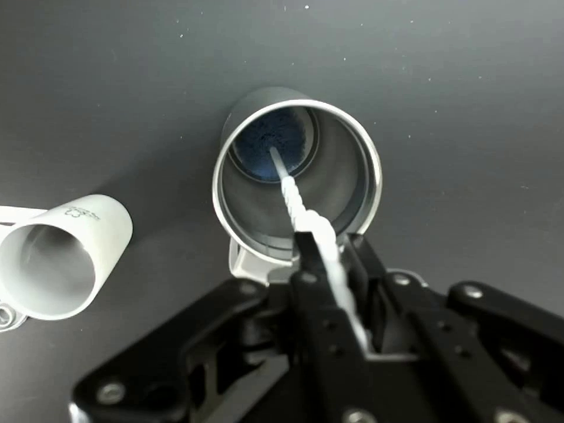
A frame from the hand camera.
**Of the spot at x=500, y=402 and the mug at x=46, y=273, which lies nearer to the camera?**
spot at x=500, y=402

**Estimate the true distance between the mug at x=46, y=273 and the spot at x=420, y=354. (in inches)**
14.6

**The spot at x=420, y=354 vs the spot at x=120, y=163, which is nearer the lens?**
spot at x=420, y=354

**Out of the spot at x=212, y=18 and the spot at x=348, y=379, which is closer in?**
spot at x=348, y=379

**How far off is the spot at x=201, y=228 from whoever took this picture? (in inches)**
18.0

